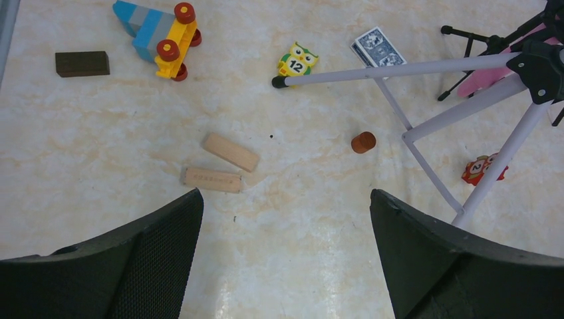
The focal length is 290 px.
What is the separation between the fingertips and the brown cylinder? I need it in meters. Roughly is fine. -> My estimate: 0.32m.
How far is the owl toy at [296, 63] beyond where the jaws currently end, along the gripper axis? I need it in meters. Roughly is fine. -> Something like 0.34m.
